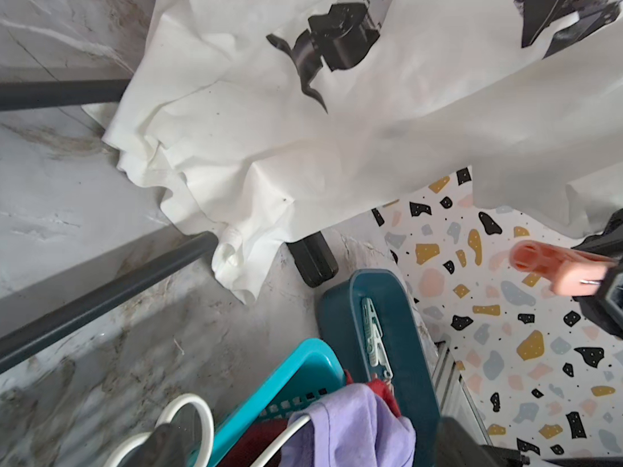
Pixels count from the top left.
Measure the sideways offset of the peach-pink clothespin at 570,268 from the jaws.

It's 11.1 cm to the right.

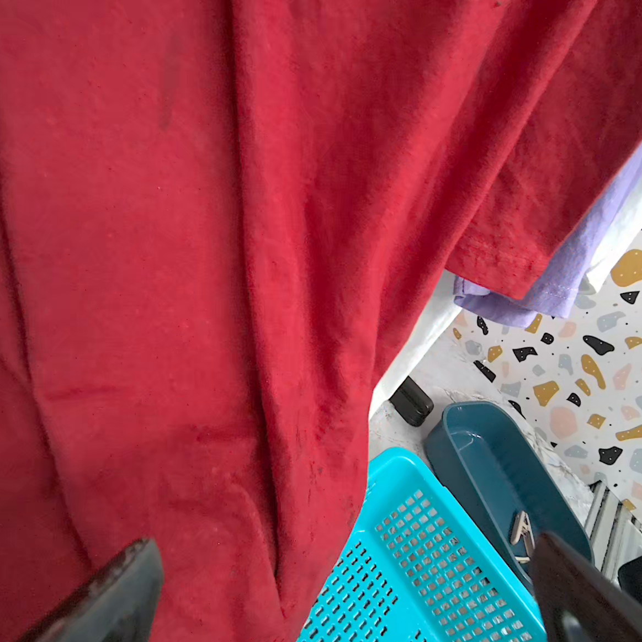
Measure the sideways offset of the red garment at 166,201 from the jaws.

It's 6.2 cm to the left.

